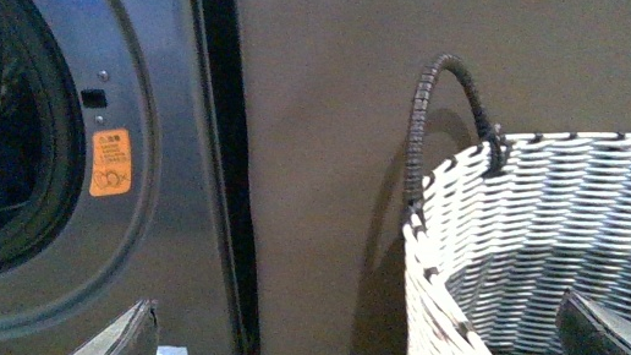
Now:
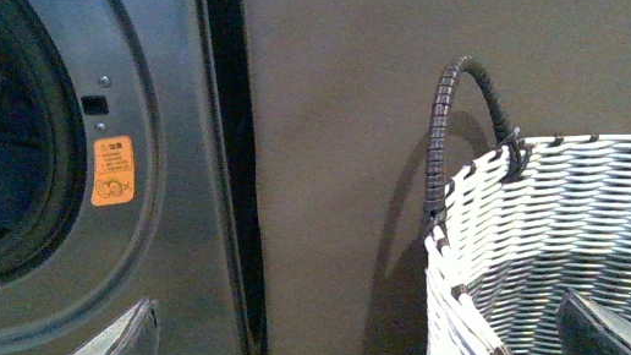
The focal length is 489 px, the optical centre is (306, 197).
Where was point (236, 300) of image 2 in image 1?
[229, 290]
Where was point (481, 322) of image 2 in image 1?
[449, 301]
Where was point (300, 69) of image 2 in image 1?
[290, 66]
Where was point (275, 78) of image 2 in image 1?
[267, 75]
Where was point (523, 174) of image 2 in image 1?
[505, 169]
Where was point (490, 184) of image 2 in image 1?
[472, 178]
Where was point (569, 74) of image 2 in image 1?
[549, 73]
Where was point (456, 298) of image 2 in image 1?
[428, 279]
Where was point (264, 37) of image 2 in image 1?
[257, 35]
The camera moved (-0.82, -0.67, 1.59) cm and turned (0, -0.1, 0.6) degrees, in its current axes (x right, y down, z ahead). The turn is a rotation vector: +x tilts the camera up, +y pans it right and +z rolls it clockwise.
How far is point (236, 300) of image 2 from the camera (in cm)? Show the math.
Match in image 1: (229, 290)
Lens distortion: small
Corrected for the turn = (229, 290) rotated by (0, 0.1, -0.6) degrees = (231, 291)
Disparity in y = 291 - 300 = -9 px, too small to triangulate
Depth ≈ 48.3 cm
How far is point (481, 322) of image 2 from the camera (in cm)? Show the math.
Match in image 1: (449, 301)
Lens distortion: small
Corrected for the turn = (449, 301) rotated by (0, 0.1, -0.6) degrees = (451, 300)
Disparity in x = 451 - 481 = -30 px
Pixels from centre = 451 - 306 = 145 px
Depth = (focal length · move right - pixels from centre · move ahead) / disparity = (489 · (-0.82) - 145 · 1.59) / (-30) = (-400.98 - 230.55) / (-30) = -631.53 / (-30) = 21.1 cm
